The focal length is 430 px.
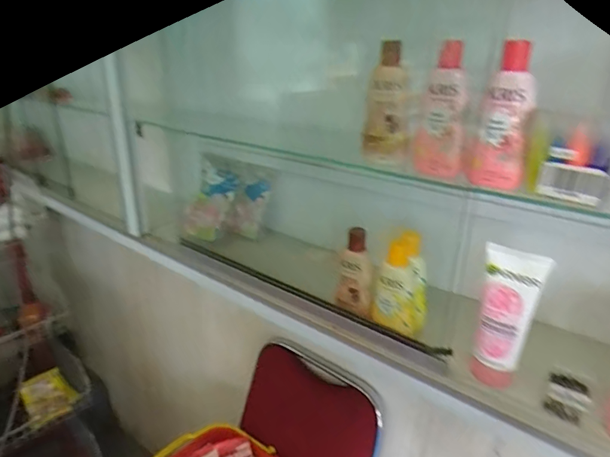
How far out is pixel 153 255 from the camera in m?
0.802

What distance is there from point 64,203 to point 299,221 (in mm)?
611

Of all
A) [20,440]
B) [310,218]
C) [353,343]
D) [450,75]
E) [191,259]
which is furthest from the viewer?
[20,440]

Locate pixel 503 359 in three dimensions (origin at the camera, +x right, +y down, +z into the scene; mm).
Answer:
(207, 136, 448)

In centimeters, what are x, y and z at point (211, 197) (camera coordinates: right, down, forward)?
(-17.2, -5.8, 78.9)

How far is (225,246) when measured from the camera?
79.4cm

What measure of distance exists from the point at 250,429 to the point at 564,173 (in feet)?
3.105

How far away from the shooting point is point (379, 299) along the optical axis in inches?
20.40

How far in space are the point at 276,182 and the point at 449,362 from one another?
1.390 feet

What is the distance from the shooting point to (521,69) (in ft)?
1.254

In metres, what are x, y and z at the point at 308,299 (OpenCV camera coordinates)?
(0.005, 0.094, 0.569)

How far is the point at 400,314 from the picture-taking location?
1.674 ft

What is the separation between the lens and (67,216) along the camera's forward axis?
1053 mm

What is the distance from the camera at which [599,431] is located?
41.1 centimetres

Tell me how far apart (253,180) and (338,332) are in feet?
1.188

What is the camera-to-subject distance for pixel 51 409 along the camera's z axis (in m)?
1.294

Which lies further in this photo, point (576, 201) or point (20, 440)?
point (20, 440)

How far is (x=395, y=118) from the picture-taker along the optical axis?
0.476m

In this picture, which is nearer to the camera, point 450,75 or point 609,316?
point 450,75

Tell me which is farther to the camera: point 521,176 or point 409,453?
point 409,453

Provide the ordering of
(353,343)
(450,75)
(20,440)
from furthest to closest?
1. (20,440)
2. (353,343)
3. (450,75)

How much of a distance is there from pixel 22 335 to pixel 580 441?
1.272m

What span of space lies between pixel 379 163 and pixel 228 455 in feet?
2.509
